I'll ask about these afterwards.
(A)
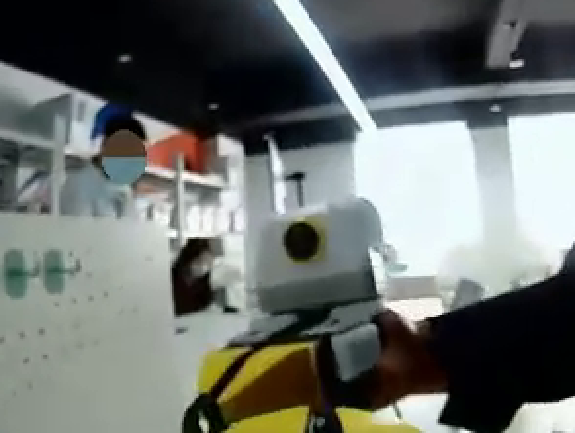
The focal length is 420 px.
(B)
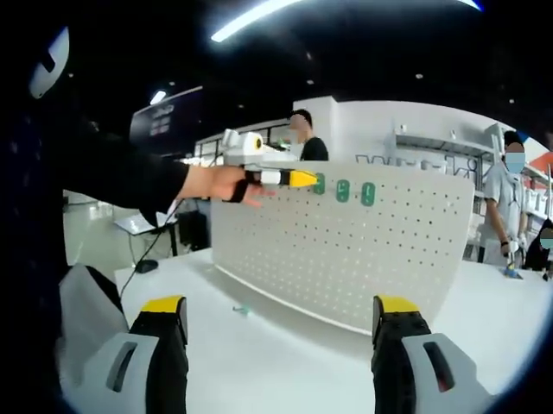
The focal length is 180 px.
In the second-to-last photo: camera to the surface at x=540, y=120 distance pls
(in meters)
roughly 4.92 meters

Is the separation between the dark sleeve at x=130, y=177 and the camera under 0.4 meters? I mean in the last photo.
yes

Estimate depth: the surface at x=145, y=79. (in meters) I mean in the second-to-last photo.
roughly 3.76 meters

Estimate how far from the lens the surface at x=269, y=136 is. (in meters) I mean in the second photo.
roughly 3.97 meters

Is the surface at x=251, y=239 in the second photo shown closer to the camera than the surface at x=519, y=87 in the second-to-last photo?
yes

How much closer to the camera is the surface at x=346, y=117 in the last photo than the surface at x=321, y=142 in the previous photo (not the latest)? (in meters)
3.15 meters

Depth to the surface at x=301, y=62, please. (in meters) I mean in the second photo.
roughly 1.81 meters

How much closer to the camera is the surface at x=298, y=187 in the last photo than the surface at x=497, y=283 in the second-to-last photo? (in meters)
4.59 meters

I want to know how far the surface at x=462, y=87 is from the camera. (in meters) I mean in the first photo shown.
roughly 4.64 meters

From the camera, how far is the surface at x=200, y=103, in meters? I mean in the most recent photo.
roughly 0.66 meters

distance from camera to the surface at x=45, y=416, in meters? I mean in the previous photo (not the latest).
roughly 0.34 meters

